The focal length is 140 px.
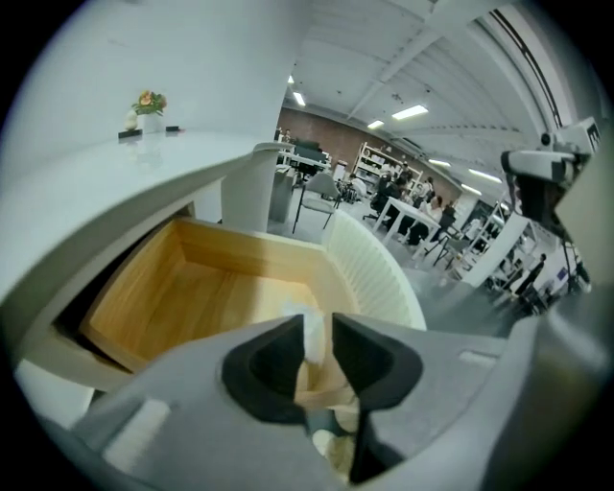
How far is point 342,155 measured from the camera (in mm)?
4601

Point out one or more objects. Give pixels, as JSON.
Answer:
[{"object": "open light wooden drawer", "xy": [181, 289]}]

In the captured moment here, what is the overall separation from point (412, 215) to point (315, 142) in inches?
114.86

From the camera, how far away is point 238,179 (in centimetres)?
59.8

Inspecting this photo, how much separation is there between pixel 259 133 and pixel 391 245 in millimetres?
2608

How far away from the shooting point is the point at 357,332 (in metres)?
0.074

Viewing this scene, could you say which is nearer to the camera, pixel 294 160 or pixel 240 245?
pixel 240 245

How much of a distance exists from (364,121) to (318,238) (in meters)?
4.872

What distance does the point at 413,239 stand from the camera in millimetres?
2549

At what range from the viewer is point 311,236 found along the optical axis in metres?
1.927

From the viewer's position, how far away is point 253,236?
0.213 m

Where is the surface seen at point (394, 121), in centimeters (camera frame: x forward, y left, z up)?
(324.8, -248.6, 366.5)

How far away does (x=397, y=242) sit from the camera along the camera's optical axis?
2.666 metres

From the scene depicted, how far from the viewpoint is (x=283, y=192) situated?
1742mm

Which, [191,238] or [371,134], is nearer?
[191,238]

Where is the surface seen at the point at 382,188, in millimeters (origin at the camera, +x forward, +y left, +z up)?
(2627, -1392, 1076)

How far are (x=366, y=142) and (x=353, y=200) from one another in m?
2.535

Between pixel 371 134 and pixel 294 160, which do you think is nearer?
pixel 294 160
